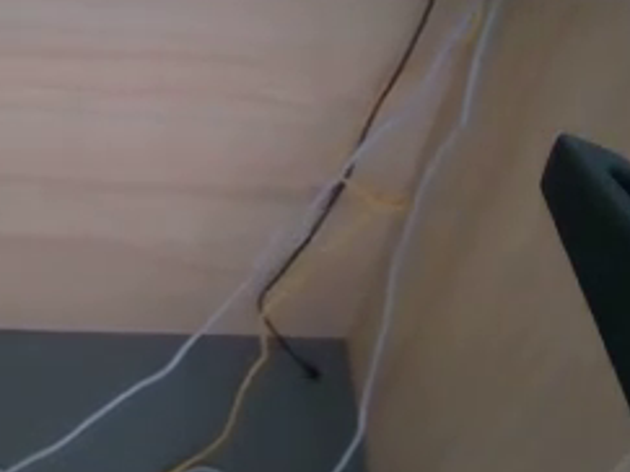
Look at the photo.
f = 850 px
(1) Tell which is farther away: the surface at (187, 16) or the surface at (364, 330). Use a full sentence.
Solution: Ranking the surface at (187, 16) and the surface at (364, 330) by depth, the farther comes out as the surface at (364, 330).
(2) Which is nearer to us in this shot, the surface at (92, 431) or the surface at (296, 29)? Use a full sentence.
Solution: Looking at the surface at (92, 431) and the surface at (296, 29), the camera sits closer to the surface at (296, 29).
(3) What depth would a depth sensor at the camera report for the surface at (496, 3)? Use a full sentence.
Solution: The distance from the camera to the surface at (496, 3) is 85.7 centimeters.
